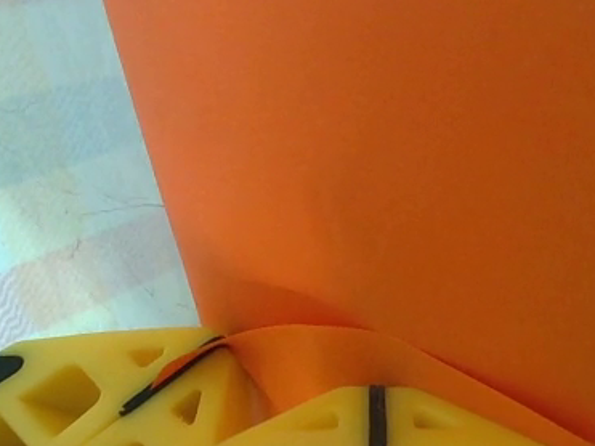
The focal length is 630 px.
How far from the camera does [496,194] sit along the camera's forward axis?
0.065m

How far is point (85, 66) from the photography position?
140mm

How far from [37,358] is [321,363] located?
0.052 meters

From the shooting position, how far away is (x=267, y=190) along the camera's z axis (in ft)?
0.325

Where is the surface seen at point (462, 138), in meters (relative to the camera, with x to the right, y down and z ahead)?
(0.018, -0.009, 0.065)

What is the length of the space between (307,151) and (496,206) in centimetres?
3.1

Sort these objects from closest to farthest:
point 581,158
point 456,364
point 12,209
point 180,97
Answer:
point 581,158 < point 456,364 < point 180,97 < point 12,209

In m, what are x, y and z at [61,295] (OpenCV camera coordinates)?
(-0.084, 0.026, 0.239)

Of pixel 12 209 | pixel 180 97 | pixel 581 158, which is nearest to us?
pixel 581 158

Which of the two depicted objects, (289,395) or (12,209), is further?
(12,209)

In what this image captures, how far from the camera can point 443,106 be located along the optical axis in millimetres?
66

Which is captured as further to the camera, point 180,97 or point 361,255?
point 180,97

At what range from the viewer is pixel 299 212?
0.095 metres

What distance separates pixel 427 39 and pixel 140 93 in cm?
7.1

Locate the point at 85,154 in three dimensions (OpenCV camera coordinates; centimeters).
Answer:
(-5.2, -1.7, 16.2)

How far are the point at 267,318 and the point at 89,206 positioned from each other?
0.082 metres

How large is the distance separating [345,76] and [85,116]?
0.094 metres

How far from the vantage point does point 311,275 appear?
98mm

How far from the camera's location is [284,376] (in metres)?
0.114

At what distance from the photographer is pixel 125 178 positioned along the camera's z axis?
0.147 m

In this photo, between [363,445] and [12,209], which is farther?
[12,209]

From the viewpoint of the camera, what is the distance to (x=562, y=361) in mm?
66

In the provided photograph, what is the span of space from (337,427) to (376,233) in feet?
0.081
